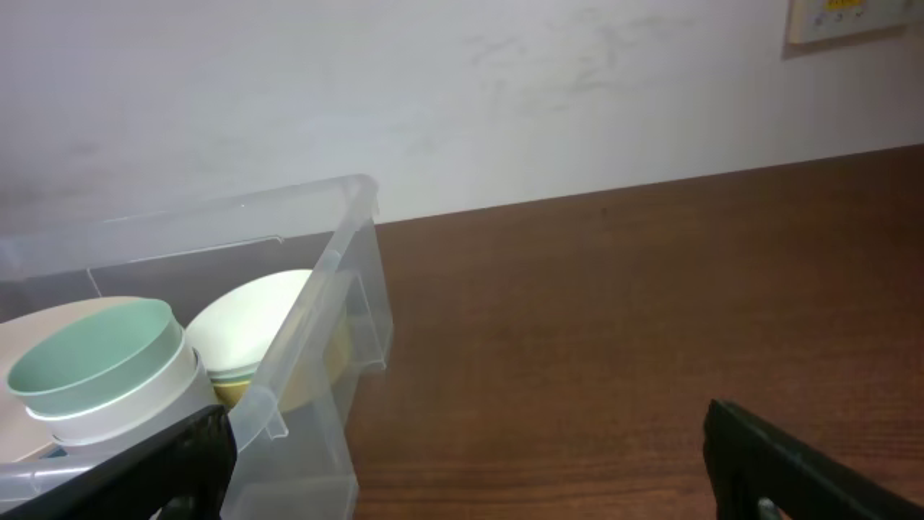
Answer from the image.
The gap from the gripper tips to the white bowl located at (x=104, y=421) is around 10 inches.
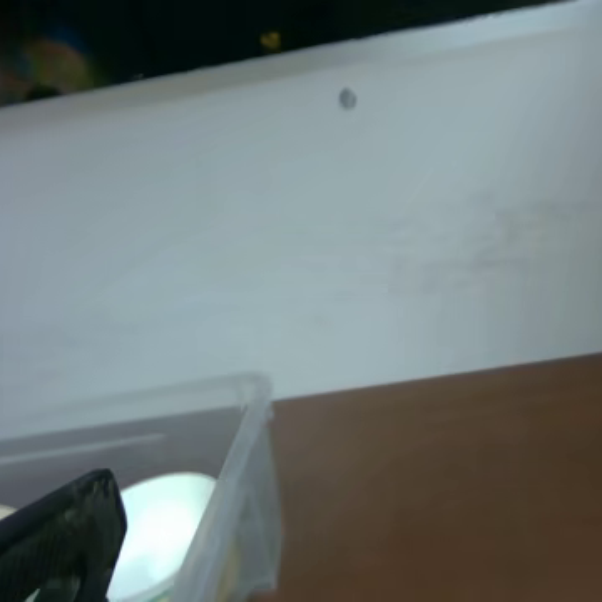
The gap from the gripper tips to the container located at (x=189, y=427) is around 15 inches.
